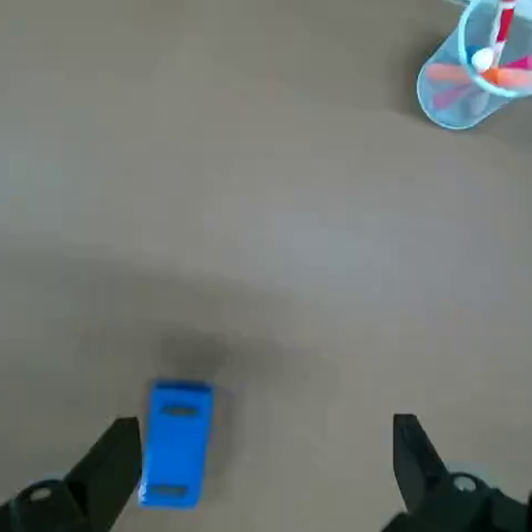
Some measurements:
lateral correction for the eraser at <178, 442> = 96 millimetres to the left
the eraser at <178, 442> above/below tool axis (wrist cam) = 128 millimetres down
